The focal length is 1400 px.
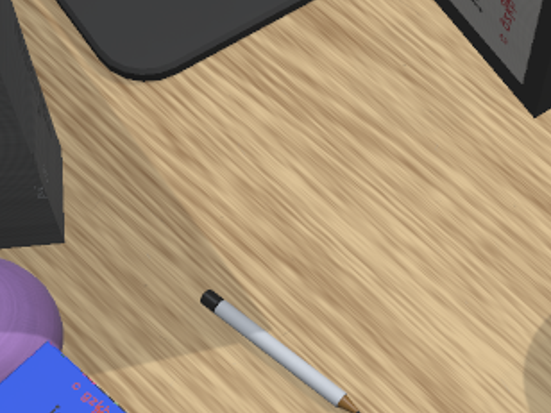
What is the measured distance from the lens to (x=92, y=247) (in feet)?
2.078

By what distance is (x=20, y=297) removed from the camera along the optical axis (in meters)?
0.560

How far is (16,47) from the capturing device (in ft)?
1.824

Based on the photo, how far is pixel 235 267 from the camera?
2.057ft

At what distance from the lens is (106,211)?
0.641 meters

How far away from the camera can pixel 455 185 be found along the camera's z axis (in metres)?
0.643
